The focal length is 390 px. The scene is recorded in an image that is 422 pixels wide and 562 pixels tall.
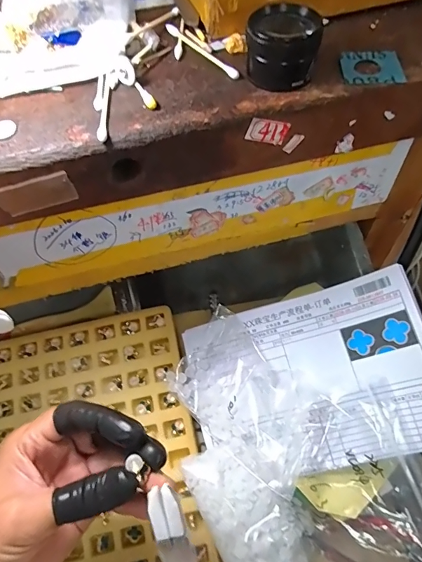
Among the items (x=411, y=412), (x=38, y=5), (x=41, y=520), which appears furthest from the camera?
(x=411, y=412)

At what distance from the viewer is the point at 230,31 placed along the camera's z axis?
0.825 feet

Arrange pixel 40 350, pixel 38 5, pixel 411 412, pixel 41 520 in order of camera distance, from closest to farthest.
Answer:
pixel 41 520 → pixel 38 5 → pixel 411 412 → pixel 40 350

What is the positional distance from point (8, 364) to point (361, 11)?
0.41m

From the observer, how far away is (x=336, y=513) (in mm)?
322

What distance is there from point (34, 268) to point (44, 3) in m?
0.19

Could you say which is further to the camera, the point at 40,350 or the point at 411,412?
the point at 40,350

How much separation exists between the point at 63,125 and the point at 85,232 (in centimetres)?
8.2

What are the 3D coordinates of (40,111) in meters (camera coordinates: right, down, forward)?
(-0.099, -0.098, 0.228)

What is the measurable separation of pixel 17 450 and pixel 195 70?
26.0 cm

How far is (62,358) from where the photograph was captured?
38.1 centimetres

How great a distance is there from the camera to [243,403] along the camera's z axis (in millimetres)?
353

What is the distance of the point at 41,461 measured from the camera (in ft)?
0.82

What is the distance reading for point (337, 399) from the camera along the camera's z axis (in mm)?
335

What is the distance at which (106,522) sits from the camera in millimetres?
331

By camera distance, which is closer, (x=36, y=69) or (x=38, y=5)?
(x=36, y=69)

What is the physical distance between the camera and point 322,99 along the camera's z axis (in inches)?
8.77

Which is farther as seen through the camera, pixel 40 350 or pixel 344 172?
pixel 40 350

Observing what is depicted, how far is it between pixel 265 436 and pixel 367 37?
0.31 meters

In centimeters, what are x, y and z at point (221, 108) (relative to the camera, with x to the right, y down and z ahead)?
(0.6, -9.7, 22.2)

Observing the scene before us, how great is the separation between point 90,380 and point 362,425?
0.24m

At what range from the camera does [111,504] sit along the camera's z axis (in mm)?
223

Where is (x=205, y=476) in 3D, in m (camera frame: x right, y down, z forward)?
(-0.005, 0.162, 0.327)
